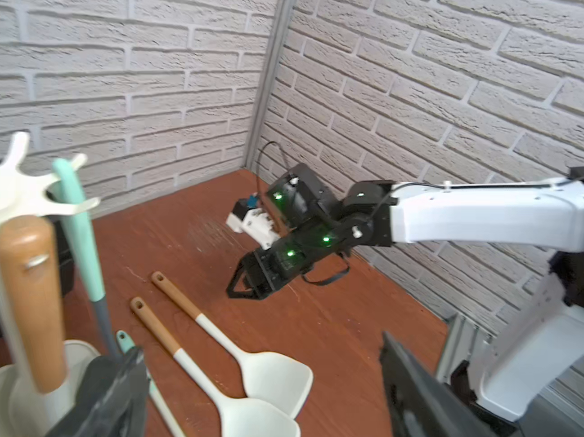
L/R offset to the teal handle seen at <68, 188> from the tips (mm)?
Looks like 112 mm to the left.
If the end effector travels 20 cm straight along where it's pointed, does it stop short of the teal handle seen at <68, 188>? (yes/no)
No.
